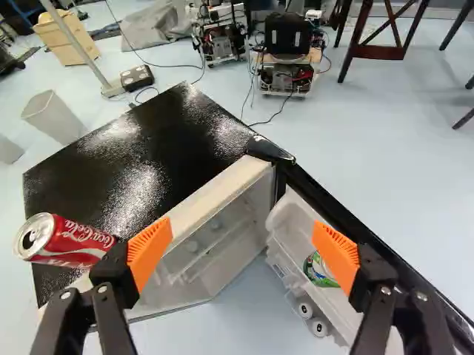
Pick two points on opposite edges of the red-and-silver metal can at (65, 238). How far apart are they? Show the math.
Real span: about 6.2 cm
Opposite edges: (58, 265), (71, 220)
Span in pixels = sqrt((71 - 58)^2 + (265 - 220)^2) = 47 px
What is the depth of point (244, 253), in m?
0.973
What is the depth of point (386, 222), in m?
1.022
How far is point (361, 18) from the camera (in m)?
1.254
